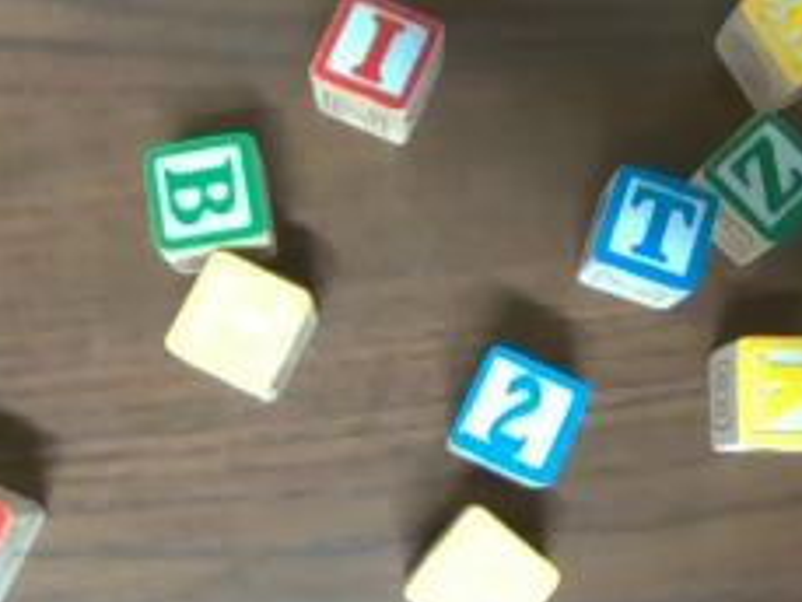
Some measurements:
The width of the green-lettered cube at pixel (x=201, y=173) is three centimetres.
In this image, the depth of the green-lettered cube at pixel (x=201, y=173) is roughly thirty-one centimetres.
